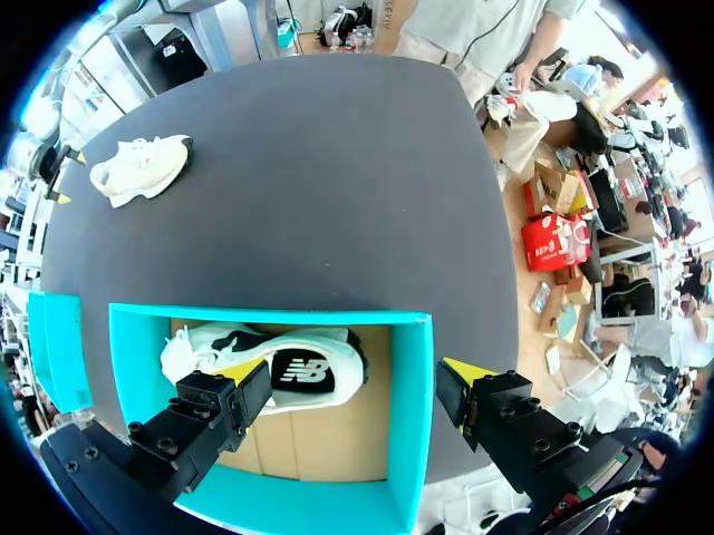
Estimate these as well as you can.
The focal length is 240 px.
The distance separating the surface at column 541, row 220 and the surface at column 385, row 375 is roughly 1.297 m.
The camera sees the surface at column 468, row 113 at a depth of 0.407 m.
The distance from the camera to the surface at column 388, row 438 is 0.296 m.
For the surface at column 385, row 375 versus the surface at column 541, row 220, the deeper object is the surface at column 541, row 220.
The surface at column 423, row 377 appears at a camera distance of 0.188 m.
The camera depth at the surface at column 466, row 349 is 0.328 m.
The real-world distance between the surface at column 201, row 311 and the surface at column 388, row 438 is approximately 0.315 m.
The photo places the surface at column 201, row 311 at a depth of 0.179 m.
